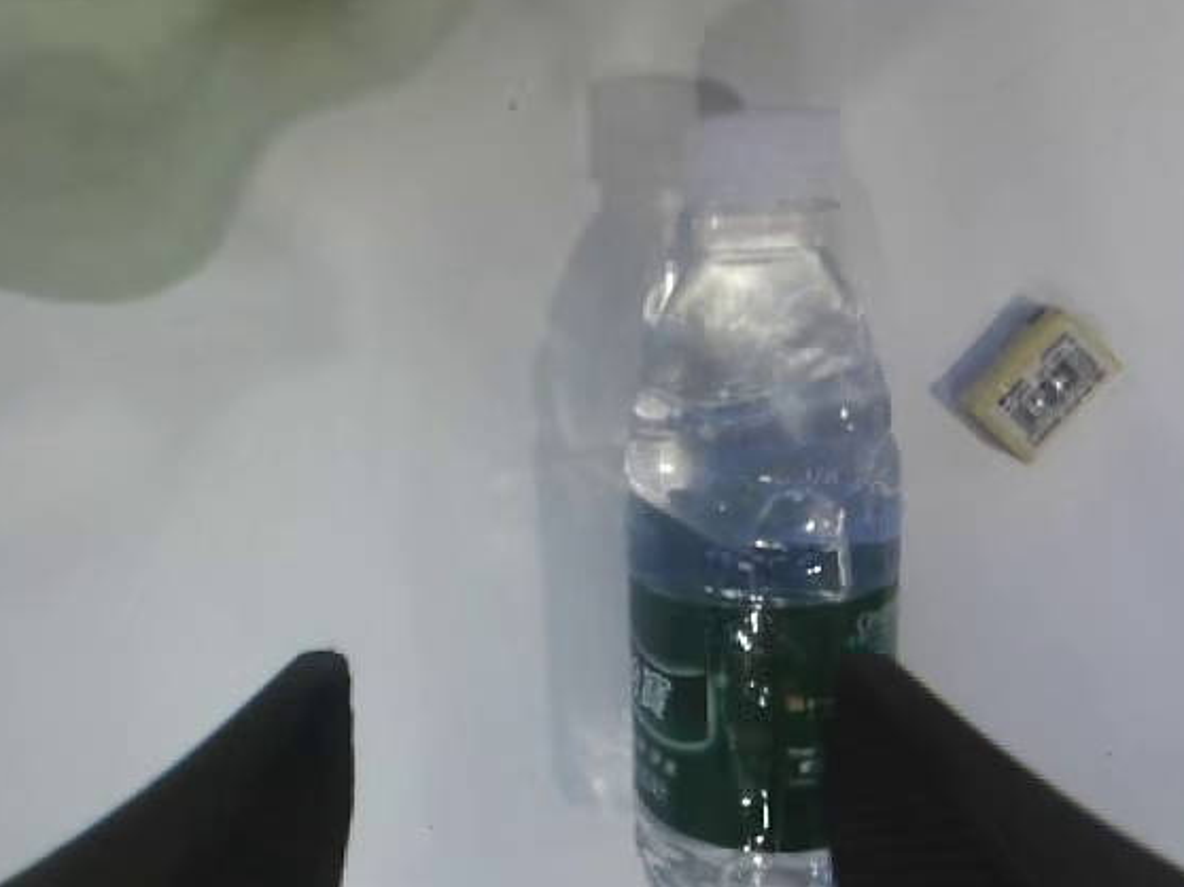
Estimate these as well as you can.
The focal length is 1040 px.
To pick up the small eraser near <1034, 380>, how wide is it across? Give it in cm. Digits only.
2.2

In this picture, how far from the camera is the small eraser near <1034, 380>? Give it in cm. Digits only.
24.8

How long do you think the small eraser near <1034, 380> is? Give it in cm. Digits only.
3.3

